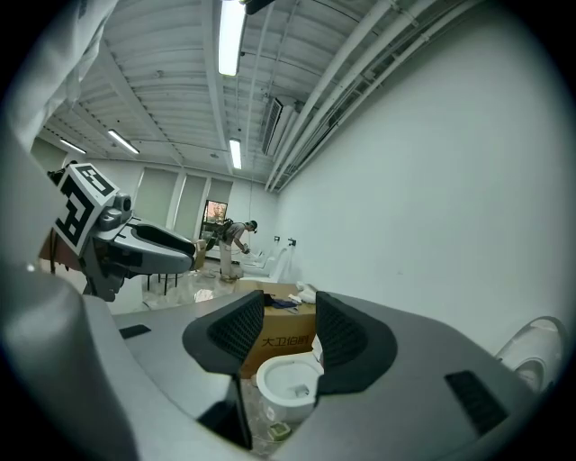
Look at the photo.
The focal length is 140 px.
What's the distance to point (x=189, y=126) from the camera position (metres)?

1.92 metres

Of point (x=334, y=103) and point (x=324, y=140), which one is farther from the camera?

point (x=324, y=140)

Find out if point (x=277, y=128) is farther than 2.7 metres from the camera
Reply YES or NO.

NO

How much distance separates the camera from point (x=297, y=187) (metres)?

2.70 metres

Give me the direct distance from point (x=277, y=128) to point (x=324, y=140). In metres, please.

0.71 metres

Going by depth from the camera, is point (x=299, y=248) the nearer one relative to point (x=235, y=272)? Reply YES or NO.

YES

